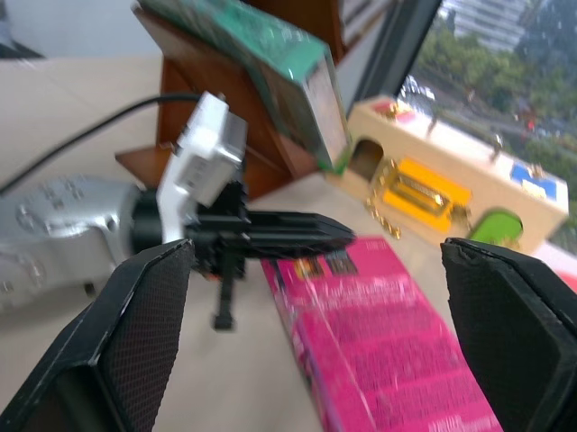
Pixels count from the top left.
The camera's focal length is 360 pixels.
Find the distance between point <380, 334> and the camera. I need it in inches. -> ~11 inches
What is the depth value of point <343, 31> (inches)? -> ~14 inches
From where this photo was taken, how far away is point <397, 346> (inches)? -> ~11 inches
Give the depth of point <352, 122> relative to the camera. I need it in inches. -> ~18 inches
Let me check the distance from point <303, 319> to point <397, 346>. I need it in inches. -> ~3 inches
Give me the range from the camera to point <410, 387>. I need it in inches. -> ~10 inches
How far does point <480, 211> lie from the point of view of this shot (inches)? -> ~16 inches
